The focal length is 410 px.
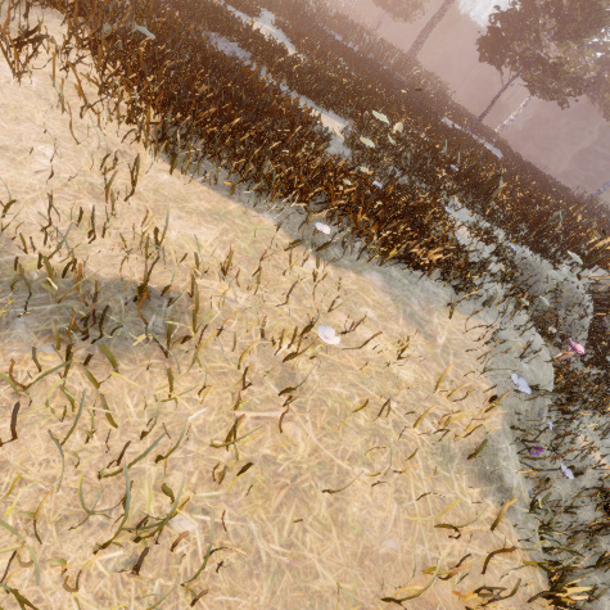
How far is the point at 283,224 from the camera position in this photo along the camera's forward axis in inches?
203

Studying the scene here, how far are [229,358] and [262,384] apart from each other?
13.6 inches

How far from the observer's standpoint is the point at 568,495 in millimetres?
6024

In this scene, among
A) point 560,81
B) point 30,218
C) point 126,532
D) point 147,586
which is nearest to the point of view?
point 147,586

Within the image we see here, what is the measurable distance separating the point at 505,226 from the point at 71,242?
1014 cm

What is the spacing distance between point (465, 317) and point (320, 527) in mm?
4063

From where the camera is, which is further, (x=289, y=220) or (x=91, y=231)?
(x=289, y=220)

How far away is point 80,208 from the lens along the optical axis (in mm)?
3334

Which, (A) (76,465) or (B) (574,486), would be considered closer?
(A) (76,465)

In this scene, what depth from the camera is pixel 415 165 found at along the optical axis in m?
10.6

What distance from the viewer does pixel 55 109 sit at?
4.46 m

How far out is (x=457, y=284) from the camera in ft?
20.8

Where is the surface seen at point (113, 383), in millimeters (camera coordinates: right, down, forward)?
(-1328, 547, 2724)

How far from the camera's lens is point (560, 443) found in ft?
21.6

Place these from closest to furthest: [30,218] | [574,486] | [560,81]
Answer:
1. [30,218]
2. [574,486]
3. [560,81]

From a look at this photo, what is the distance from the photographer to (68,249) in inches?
128

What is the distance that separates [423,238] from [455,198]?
5.69 meters

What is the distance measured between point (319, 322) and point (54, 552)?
2.83 meters

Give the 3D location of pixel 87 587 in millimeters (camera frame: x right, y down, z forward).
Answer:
(-1076, 1400, 1846)

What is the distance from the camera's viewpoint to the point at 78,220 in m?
3.46

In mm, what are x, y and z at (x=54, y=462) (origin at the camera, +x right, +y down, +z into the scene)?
(-1451, 916, 2212)

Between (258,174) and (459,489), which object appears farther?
(258,174)

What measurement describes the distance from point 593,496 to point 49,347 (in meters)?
7.45
